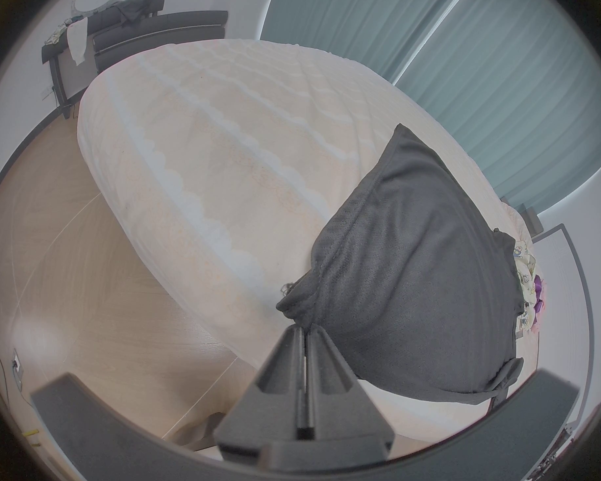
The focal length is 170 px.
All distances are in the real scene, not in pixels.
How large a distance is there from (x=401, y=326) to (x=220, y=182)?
178mm

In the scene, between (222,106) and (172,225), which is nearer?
(172,225)

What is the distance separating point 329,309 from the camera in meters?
0.101

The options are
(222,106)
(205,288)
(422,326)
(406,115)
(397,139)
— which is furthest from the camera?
(406,115)

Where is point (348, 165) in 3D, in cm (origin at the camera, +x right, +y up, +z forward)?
(5.1, 8.0, 16.9)

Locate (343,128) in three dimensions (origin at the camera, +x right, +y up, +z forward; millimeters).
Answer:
(59, 153, 202)

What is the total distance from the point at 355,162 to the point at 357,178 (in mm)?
27

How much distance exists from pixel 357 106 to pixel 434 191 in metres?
0.218

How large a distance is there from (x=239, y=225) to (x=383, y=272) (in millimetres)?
109

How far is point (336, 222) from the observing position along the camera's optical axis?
0.126m

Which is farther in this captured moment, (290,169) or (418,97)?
(418,97)

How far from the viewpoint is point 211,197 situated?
0.109 meters

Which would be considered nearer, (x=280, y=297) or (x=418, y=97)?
(x=280, y=297)

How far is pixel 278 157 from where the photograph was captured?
14.3cm

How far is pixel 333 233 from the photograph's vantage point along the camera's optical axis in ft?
0.388

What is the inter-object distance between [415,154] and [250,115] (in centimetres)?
25.8

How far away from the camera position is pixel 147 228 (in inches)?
3.70

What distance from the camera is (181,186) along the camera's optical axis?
0.104m

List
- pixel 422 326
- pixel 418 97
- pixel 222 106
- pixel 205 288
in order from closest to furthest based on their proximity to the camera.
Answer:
1. pixel 205 288
2. pixel 422 326
3. pixel 222 106
4. pixel 418 97

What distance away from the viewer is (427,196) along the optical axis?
0.189 m

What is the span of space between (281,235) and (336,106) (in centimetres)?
25.2

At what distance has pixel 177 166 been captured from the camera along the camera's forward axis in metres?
0.108

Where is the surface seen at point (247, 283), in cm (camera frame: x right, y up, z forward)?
(-3.1, -2.5, 9.8)
